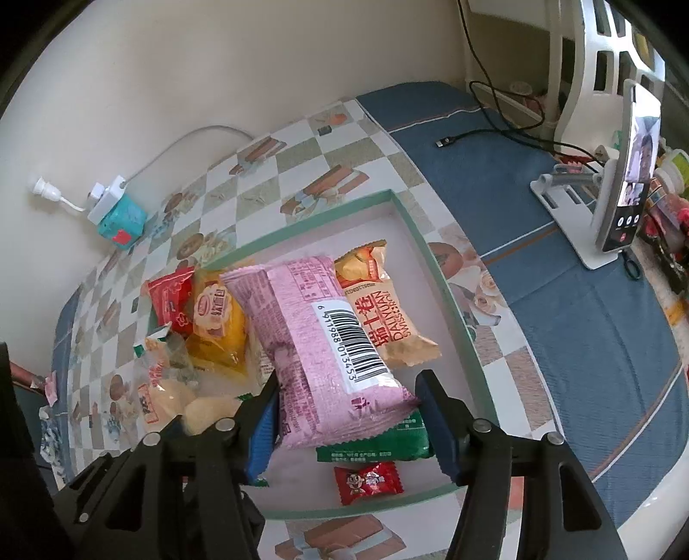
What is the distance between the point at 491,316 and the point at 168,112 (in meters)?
0.548

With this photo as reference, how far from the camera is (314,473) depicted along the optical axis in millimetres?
167

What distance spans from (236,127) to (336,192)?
0.950 ft

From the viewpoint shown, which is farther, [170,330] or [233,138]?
[233,138]

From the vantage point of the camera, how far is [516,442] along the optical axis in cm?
6.5

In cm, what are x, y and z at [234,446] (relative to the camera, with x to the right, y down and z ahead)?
(-3.5, 4.4, 6.7)

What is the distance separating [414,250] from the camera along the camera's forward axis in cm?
21.3

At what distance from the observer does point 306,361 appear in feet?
0.307

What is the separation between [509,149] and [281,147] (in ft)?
1.080

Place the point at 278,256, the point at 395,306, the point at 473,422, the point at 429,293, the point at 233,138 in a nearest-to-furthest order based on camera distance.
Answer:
the point at 473,422 → the point at 395,306 → the point at 429,293 → the point at 278,256 → the point at 233,138

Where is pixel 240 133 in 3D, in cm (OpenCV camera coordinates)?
(-19.9, -31.3, 38.4)

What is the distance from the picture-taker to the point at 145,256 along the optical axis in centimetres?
35.7

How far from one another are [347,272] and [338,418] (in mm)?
112

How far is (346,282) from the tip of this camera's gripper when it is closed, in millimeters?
70

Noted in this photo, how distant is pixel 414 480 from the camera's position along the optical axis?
149mm

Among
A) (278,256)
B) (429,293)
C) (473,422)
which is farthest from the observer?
(278,256)

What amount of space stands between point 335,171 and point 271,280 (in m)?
0.232

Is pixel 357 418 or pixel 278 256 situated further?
pixel 278 256

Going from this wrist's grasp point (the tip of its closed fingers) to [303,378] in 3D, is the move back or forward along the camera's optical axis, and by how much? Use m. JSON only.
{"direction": "back", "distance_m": 0.037}

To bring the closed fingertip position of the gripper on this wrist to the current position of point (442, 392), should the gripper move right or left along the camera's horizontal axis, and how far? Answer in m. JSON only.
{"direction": "right", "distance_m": 0.035}

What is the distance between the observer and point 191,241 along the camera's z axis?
322 mm

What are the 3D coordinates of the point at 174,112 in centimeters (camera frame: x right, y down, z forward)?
(-30.0, -32.9, 28.8)

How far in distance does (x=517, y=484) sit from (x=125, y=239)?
2.227 ft

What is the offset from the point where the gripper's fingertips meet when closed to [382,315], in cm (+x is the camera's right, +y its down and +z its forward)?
(1.9, -2.9, 3.2)

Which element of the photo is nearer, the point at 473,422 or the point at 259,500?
the point at 473,422

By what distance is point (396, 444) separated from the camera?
0.141 meters

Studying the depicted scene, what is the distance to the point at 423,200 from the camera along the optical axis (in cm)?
24.0
